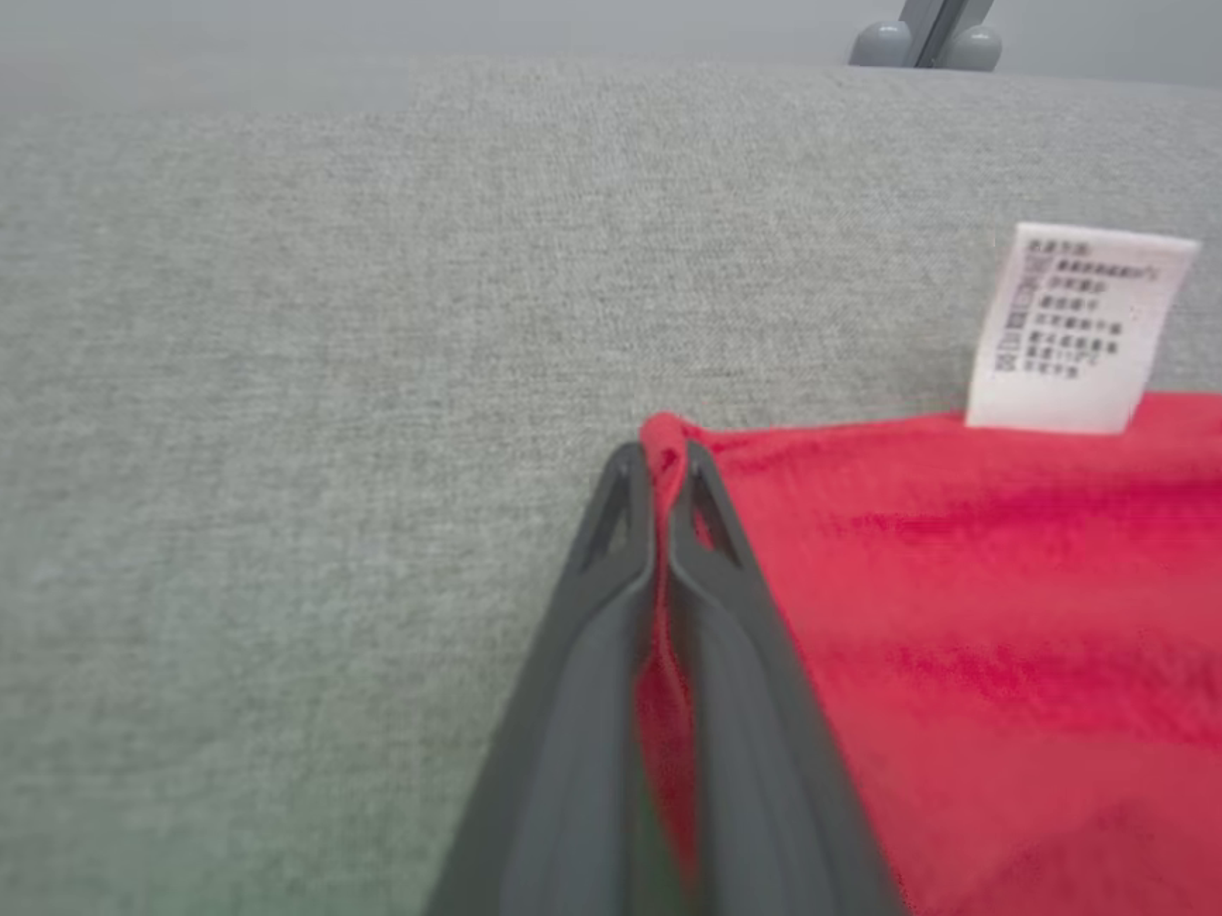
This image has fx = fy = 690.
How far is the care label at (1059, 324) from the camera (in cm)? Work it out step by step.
Physical size: about 2.7 cm
Edges: (992, 301), (1153, 358)
Apparent size = sqrt((1153 - 992)^2 + (358 - 301)^2) = 171 px
Depth = focal length * physical size / apparent size = 690 * 2.7 / 171 = 10.9 cm
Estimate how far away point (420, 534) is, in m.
0.096
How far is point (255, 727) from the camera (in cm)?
8.1
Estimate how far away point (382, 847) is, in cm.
7.6
